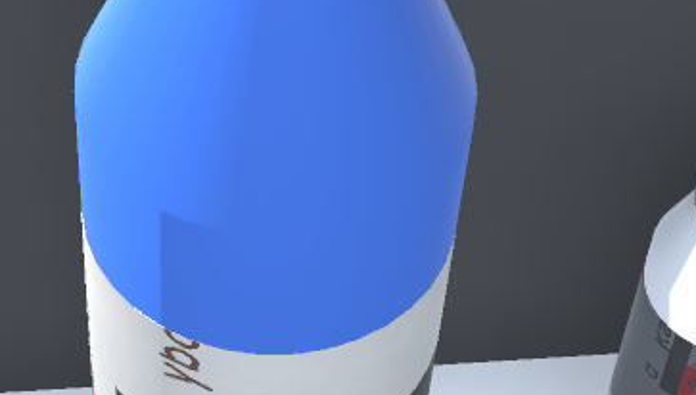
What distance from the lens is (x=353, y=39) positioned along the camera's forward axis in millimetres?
326

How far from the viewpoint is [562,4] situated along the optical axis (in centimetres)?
44.3

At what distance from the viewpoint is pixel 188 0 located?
32.5 centimetres

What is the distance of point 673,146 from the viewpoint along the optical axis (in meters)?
0.488

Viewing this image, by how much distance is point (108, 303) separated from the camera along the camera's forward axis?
0.382 metres

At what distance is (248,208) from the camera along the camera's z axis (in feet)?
1.105
